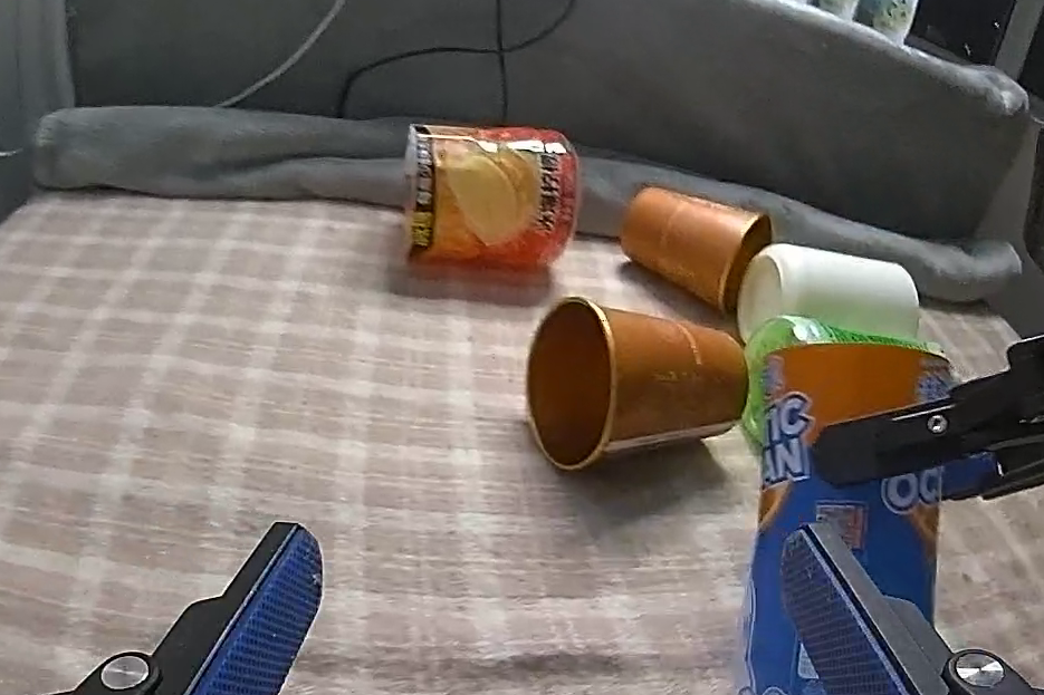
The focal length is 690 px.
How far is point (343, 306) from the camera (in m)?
0.36
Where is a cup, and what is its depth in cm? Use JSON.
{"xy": [619, 382], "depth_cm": 26.0}
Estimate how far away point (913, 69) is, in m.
0.49
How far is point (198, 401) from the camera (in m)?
0.27
